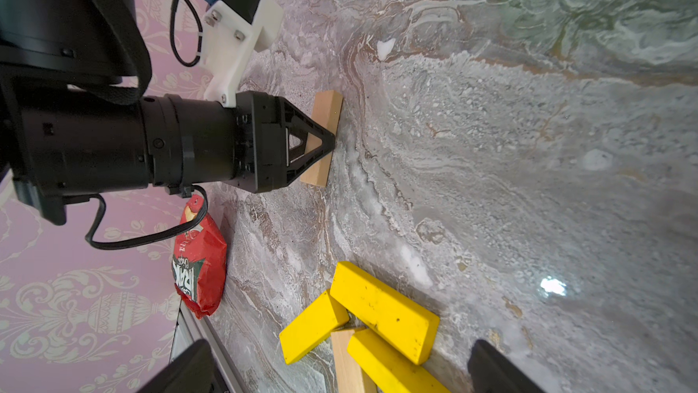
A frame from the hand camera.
Question: How far am I from the wood block located at x=325, y=314, measured at the fingertips, in centimeters? Round it.
Answer: From the end effector fingertips to the wood block located at x=325, y=314 it is 15 cm.

Question: What planar move lines the claw up with the wooden block located at x=356, y=389, no forward motion, in centimeters? Round it.
Answer: Relative to where the gripper currently aims, the wooden block located at x=356, y=389 lies 1 cm to the right and 12 cm down.

Question: Relative to the hand, does the yellow block located at x=401, y=321 fall on the left or right?
Answer: The lateral correction needed for the yellow block located at x=401, y=321 is to the right.

Question: how far till the fingertips are even with the wooden block located at x=356, y=389
Give it in centimeters. Round it.
Answer: Counting only the direction the gripper points, the wooden block located at x=356, y=389 is ahead of the jaw tips by 6 cm.

